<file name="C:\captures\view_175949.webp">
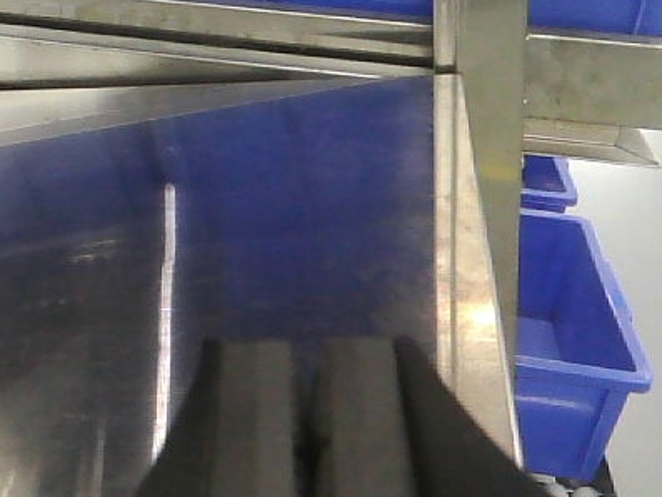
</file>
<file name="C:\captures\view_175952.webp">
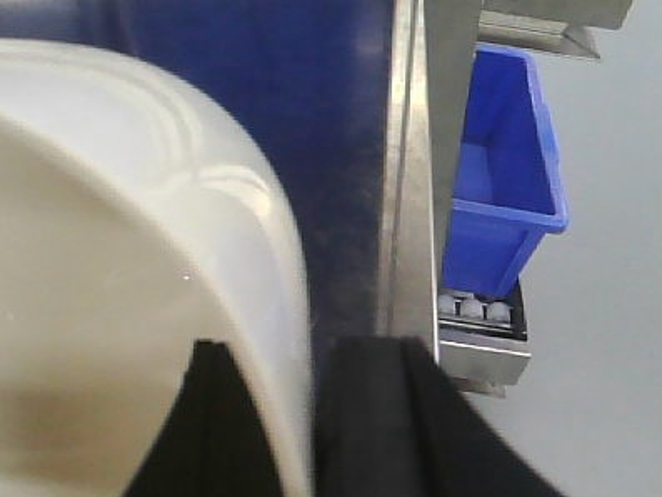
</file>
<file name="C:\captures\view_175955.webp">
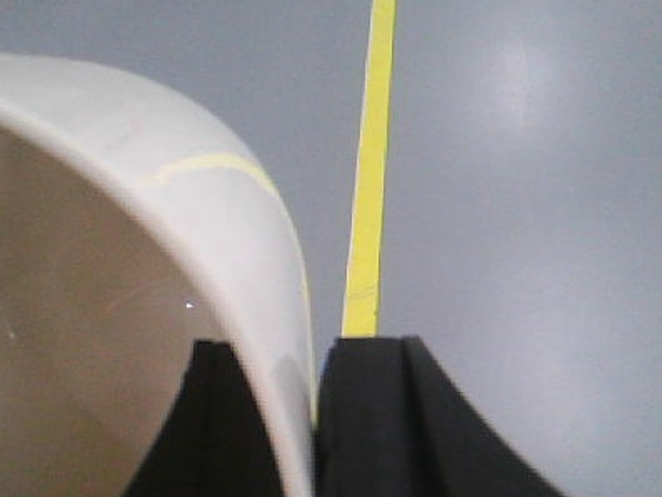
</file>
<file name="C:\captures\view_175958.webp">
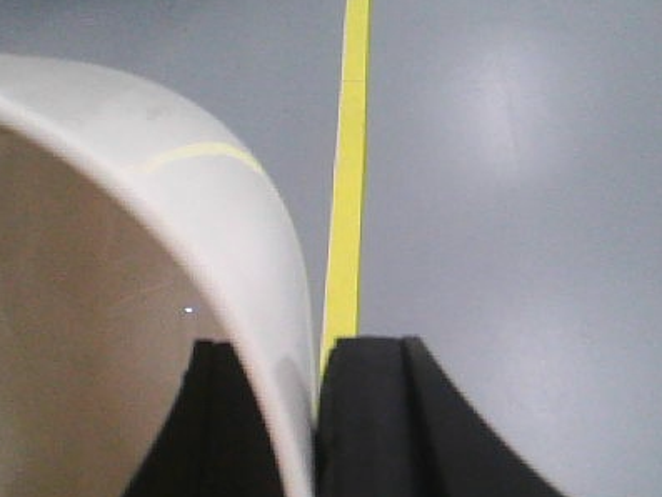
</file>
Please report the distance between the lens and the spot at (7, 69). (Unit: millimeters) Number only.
112
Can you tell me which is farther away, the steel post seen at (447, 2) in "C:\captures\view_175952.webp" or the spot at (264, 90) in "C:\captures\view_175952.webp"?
steel post seen at (447, 2) in "C:\captures\view_175952.webp"
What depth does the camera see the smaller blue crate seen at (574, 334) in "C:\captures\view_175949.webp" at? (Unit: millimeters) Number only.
1180
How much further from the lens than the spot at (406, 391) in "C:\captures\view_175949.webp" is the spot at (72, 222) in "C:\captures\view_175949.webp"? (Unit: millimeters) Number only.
319
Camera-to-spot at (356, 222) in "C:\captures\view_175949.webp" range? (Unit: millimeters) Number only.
409
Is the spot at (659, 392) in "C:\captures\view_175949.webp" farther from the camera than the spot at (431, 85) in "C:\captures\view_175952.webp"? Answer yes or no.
yes
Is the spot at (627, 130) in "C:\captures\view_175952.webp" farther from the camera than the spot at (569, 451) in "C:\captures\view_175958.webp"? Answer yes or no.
yes
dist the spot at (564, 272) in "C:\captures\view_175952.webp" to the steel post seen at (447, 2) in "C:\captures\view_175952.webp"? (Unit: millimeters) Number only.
844
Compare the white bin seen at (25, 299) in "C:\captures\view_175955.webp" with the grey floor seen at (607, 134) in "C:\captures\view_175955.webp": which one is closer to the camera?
white bin
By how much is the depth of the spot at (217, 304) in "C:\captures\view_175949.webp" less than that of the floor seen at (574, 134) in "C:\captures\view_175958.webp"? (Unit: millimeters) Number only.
1247
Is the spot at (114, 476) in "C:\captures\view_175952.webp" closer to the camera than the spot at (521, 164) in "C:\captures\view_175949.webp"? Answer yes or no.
yes
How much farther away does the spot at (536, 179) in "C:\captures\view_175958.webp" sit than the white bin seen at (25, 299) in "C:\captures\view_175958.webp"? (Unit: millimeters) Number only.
1345
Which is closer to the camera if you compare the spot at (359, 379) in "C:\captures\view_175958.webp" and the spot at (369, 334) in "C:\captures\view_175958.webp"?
spot at (359, 379) in "C:\captures\view_175958.webp"
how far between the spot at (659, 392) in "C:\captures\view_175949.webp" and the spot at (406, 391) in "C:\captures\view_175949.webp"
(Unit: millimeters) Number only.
1441
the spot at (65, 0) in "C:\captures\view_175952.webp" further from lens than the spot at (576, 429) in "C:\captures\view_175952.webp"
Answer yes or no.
no
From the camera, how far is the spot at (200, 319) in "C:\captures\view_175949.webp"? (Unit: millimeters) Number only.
347
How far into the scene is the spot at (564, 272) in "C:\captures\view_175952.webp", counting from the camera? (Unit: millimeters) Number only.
1360
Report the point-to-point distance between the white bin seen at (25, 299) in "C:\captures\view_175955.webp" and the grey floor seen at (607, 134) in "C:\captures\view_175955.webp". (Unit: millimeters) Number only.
1567
